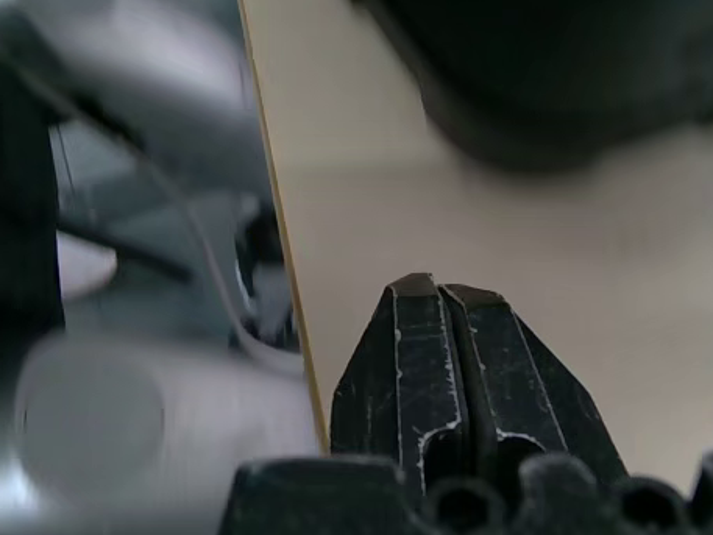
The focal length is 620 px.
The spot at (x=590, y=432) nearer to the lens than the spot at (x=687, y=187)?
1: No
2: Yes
2
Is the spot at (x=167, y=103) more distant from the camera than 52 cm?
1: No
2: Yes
1
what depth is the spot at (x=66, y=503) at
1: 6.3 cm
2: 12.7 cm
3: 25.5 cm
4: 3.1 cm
3
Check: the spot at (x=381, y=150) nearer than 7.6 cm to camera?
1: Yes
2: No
2
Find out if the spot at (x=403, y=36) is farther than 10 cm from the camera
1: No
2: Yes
2
